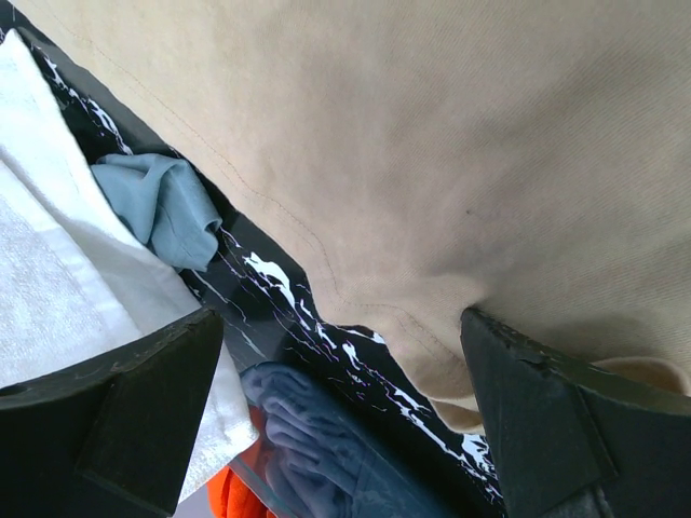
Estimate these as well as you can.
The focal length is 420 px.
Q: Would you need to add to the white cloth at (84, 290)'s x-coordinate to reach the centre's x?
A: Yes
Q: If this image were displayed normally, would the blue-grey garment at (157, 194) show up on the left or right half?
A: Left
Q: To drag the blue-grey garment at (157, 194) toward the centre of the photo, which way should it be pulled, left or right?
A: Right
